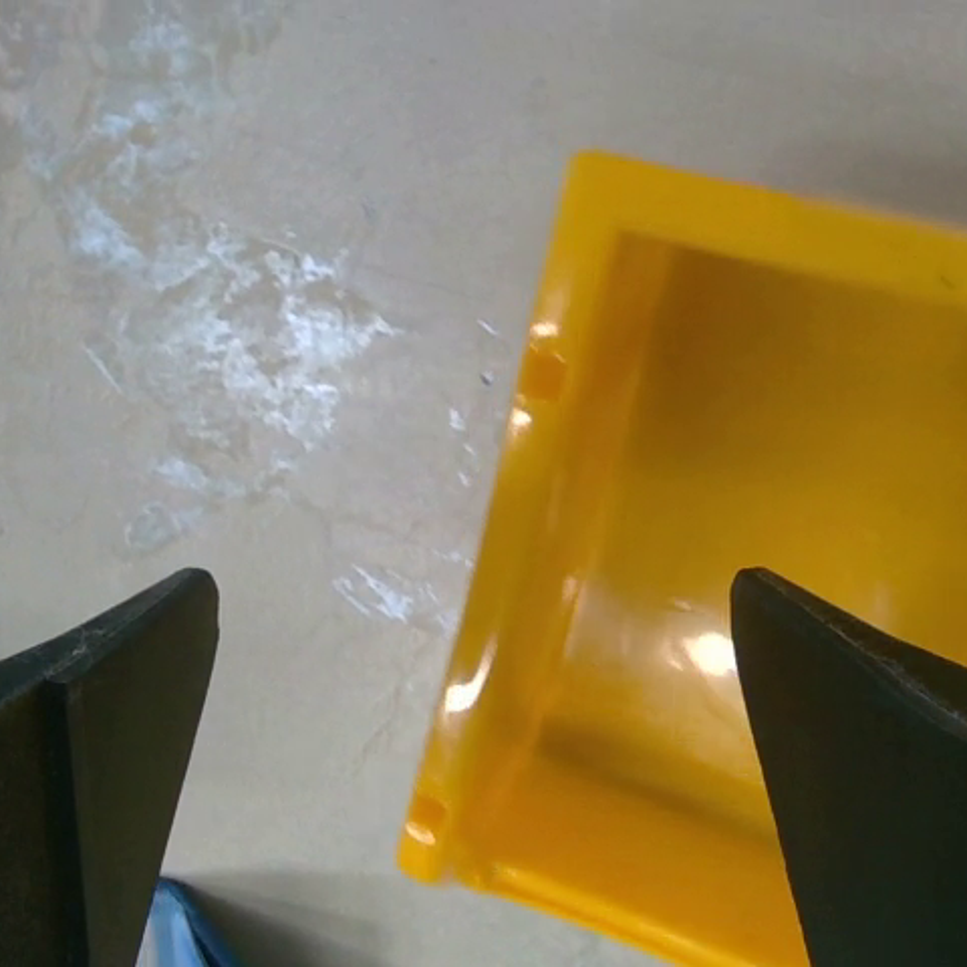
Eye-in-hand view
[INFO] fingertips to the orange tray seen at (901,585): 12 cm
